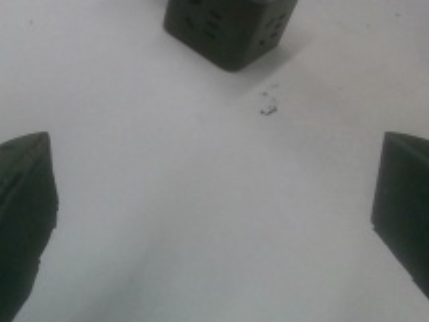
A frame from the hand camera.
Say how far the spot at 308,25 is from the spot at 344,205. [cm] Number only. 15.9
I wonder if the spot at 286,98 is further away from the camera than the spot at 7,226. Yes.
closer to camera: the spot at 401,180 or the spot at 350,43? spot at 401,180
Judge whether the spot at 308,25 lies more than 77 centimeters away from the camera. No.
